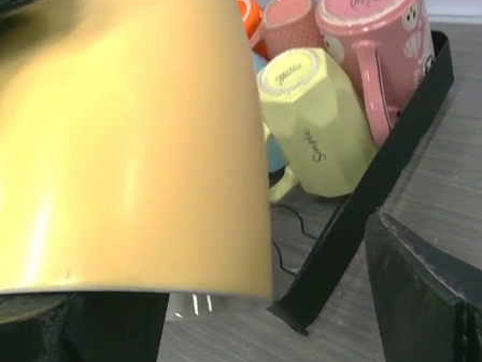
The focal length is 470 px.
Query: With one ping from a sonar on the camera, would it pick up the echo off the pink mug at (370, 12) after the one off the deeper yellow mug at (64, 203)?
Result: yes
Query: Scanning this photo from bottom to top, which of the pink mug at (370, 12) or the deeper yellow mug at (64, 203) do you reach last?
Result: the pink mug
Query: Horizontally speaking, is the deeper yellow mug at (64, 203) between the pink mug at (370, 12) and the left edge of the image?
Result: yes
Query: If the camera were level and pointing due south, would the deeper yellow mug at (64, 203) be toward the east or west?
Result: east
